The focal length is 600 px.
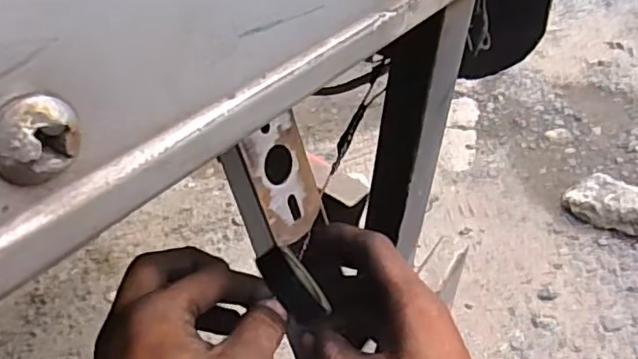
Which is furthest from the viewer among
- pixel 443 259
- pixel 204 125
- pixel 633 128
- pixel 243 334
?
pixel 633 128

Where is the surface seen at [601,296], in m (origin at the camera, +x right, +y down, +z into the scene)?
(0.557, 0.232, 1.144)

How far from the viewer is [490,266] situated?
123.1 cm

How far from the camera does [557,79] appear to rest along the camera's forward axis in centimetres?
189.9

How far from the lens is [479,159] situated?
5.064 feet

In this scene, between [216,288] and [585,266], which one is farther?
[585,266]

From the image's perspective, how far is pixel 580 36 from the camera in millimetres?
2179

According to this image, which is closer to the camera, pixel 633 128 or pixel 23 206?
pixel 23 206

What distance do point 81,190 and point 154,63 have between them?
0.03 m

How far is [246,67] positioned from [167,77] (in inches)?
1.04

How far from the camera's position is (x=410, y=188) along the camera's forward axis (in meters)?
0.40

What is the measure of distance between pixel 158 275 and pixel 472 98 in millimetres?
1579

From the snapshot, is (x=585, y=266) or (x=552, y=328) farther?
(x=585, y=266)

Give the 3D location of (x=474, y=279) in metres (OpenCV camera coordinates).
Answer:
(0.318, 0.204, 1.205)

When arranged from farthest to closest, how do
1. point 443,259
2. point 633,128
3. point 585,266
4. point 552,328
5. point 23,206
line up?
point 633,128
point 585,266
point 552,328
point 443,259
point 23,206

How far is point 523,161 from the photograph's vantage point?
1.52 m

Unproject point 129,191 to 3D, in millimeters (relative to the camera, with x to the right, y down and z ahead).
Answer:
(-42, 3, 138)

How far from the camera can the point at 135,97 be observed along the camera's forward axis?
0.440 ft

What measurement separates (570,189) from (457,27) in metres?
1.14

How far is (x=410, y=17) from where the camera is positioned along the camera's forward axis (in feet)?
0.74

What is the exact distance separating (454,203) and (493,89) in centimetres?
59.6

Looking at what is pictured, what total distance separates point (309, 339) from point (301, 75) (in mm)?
224

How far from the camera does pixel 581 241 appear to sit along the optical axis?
1.27 meters
